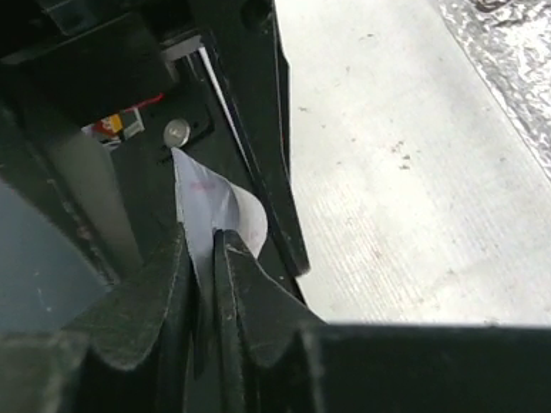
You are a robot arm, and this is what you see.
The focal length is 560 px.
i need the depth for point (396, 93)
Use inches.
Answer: From the lens, point (396, 93) is about 17.2in away.
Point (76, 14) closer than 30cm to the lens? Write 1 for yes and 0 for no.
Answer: 1
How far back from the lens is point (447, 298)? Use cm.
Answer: Point (447, 298) sits 39.6cm from the camera.
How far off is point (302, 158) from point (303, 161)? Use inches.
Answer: The distance of point (303, 161) from point (302, 158) is about 0.1in.
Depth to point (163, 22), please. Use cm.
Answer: From the viewpoint of this photo, point (163, 22) is 16.9cm away.
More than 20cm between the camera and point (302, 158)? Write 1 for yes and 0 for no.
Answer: 1
